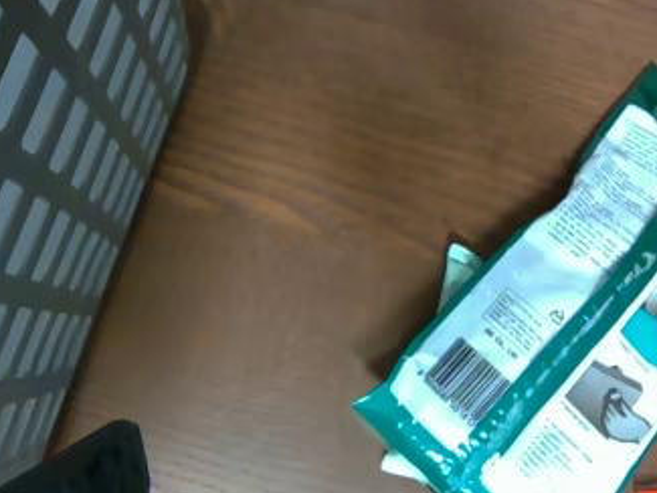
<question>Moving the barcode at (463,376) away from the photo's centre by pushing: which side is the pusher on, right or left?</question>
<answer>left</answer>
<question>In a right-to-left scan of the image, is the barcode met after or before the midpoint?</question>
<answer>before</answer>
